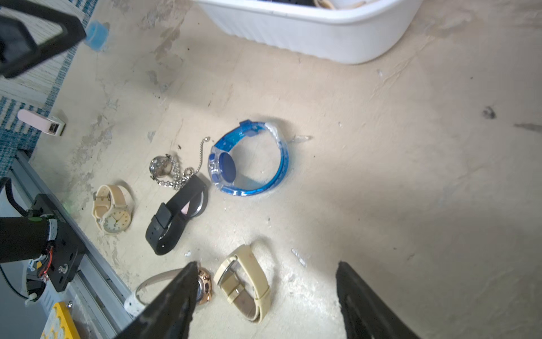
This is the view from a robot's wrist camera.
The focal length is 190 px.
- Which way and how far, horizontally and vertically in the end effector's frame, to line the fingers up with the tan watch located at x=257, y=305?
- To center the tan watch located at x=257, y=305 on the tool axis, the gripper moves 1.0 cm left and 7.6 cm down.
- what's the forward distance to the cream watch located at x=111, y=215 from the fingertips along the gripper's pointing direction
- Approximately 12.9 cm.
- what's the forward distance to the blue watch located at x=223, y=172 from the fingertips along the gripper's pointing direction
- Approximately 10.0 cm.
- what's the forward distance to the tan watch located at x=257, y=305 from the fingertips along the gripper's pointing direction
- Approximately 3.0 cm.
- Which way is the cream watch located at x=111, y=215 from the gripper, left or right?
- Hmm, left.
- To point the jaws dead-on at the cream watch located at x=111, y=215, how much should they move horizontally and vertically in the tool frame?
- It's 20.2 cm left and 7.3 cm down in the gripper's frame.
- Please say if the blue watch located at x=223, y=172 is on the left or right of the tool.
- Left for the blue watch located at x=223, y=172.
